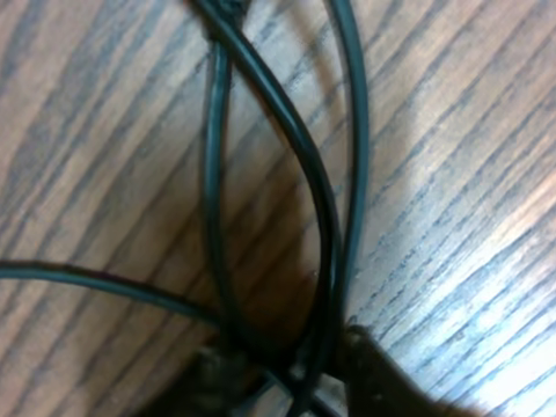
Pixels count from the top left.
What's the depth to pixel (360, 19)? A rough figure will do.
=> I'd say 9 cm.
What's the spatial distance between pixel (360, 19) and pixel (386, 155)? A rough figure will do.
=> 3 cm or so.
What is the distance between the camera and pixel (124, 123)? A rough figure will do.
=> The camera is 9 cm from pixel (124, 123).
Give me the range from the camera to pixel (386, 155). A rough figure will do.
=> I'd estimate 9 cm.
